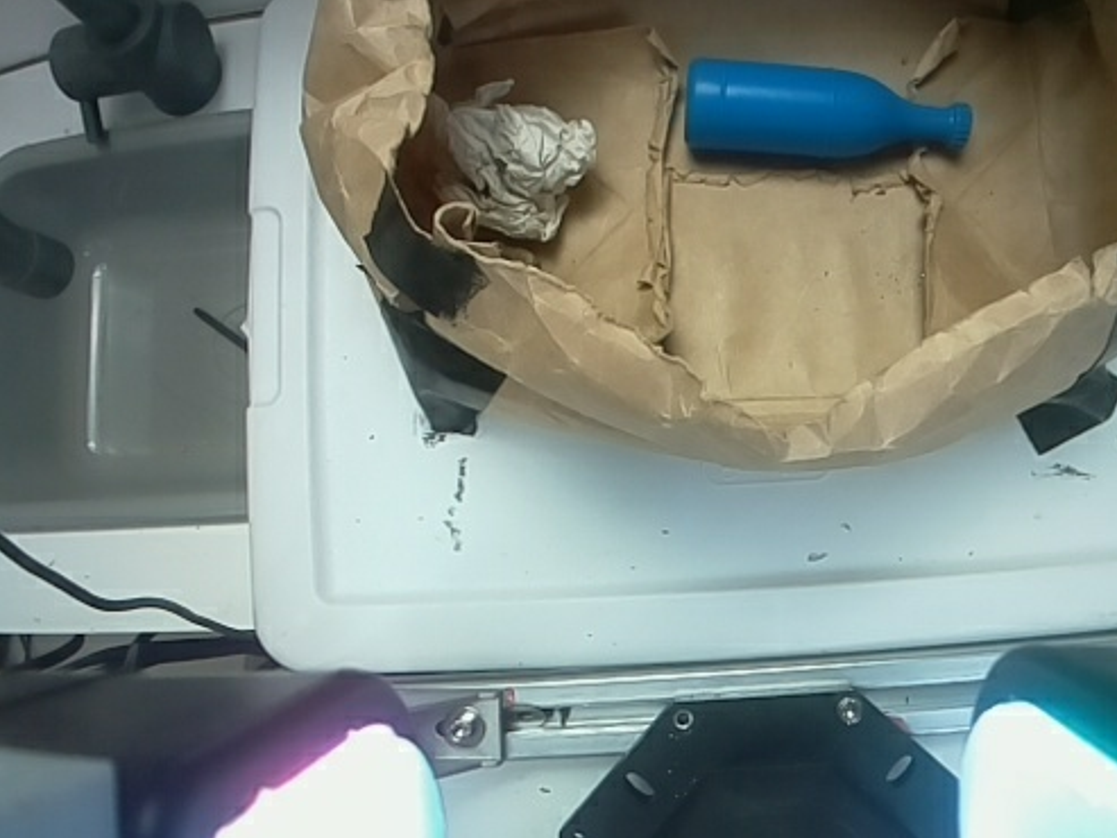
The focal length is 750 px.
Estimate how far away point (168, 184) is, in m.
0.327
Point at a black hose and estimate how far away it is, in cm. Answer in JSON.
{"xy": [82, 46], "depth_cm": 29.1}
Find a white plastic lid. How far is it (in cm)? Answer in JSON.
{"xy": [773, 556], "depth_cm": 30.3}
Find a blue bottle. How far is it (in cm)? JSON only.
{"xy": [814, 109], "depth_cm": 29.1}
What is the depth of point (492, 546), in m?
0.304
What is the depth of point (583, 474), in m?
0.306
